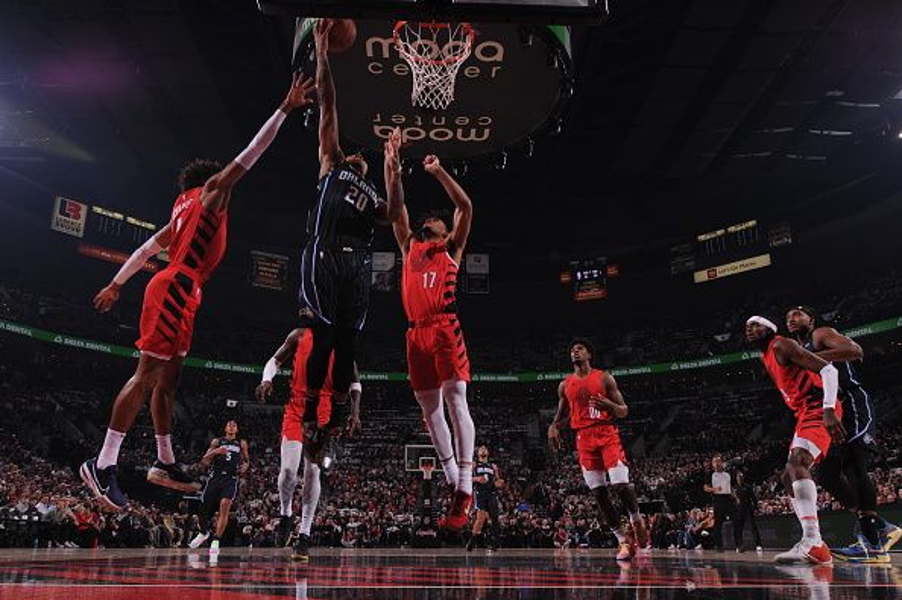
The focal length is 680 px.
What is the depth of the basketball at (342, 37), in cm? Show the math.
Endpoints: (341, 18), (341, 51)
True size ≈ 25.0 cm
Apparent size = 51 - 18 = 33 px
Distance = focal length * true size / apparent size = 680 * 25.0 / 33 = 515.2 cm
